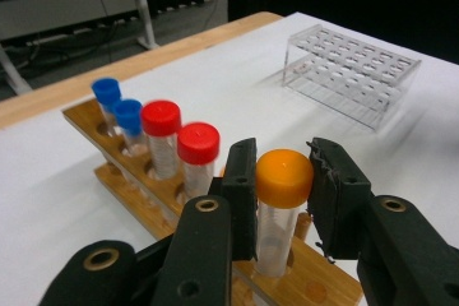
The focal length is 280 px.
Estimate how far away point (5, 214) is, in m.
0.242
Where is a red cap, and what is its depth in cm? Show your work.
Position in the image: (161, 111)
Endpoints: (142, 117), (180, 117)
Span in the image = 180 − 142 = 38 px
True span ≈ 1.9 cm
Distance from the camera = focal length × true span / span in the image = 280 × 1.9 / 38 = 14.0 cm
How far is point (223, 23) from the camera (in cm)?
218.6
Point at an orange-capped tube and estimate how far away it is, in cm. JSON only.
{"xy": [284, 172], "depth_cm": 9.2}
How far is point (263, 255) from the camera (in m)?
0.110
